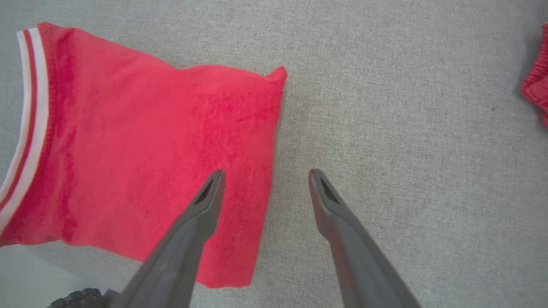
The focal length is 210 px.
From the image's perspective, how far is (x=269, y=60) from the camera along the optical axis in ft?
0.593

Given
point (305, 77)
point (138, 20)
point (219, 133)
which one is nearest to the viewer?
point (219, 133)

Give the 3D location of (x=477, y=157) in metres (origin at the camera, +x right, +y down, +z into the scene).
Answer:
(0.156, 0.002, 0.154)

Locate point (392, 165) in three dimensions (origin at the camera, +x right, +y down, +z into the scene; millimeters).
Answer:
(91, 8, 158)

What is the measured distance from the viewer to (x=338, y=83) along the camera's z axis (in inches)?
6.75

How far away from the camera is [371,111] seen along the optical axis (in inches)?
6.51

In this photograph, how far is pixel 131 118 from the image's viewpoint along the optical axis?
150 mm

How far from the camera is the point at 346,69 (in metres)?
0.174

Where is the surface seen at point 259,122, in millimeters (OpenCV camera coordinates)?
(-9, -22, 144)

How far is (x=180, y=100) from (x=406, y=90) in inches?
6.82

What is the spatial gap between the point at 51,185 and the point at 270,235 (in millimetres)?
174

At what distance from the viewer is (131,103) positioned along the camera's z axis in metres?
0.148

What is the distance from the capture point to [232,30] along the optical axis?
19.1 cm

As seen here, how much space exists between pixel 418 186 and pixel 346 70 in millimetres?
107

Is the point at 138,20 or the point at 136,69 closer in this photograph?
the point at 136,69

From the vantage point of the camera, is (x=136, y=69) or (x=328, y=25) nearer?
(x=136, y=69)

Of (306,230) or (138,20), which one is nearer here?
(306,230)

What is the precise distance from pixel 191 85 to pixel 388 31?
17.3 cm

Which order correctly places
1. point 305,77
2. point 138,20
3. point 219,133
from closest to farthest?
point 219,133, point 305,77, point 138,20

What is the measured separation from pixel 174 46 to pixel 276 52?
96mm

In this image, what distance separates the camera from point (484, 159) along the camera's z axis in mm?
153

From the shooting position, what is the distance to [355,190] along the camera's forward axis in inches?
6.23

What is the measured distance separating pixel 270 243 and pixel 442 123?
16.3cm
